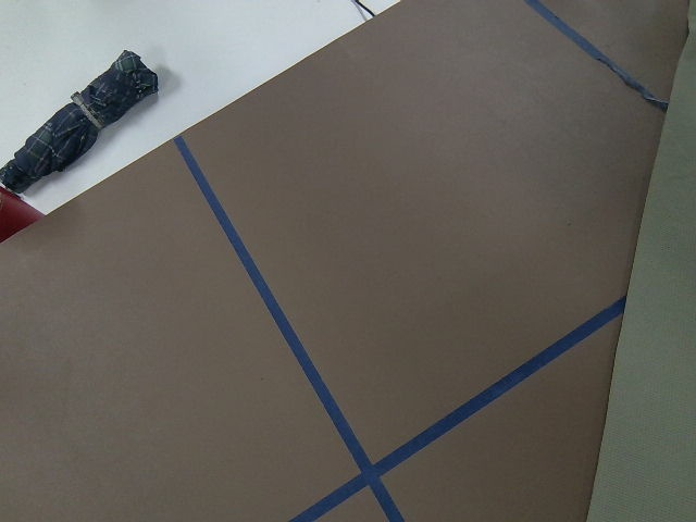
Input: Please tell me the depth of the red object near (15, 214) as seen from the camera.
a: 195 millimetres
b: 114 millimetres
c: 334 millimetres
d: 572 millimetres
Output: d
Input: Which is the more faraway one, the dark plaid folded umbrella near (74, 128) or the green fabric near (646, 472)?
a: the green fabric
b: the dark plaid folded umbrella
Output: b
